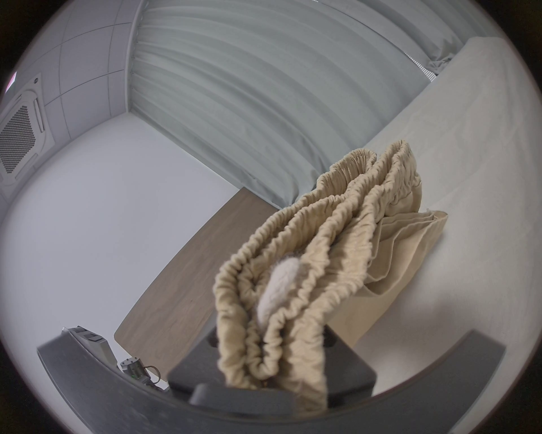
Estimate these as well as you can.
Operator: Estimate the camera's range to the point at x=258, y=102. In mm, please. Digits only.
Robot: 828
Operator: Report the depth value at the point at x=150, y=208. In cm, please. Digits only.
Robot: 91.8
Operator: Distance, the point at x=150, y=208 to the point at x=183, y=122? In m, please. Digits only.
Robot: 0.832
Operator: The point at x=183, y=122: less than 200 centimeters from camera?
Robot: Yes.
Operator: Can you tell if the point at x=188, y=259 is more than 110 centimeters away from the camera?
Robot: No.
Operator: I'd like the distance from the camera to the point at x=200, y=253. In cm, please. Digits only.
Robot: 89.9
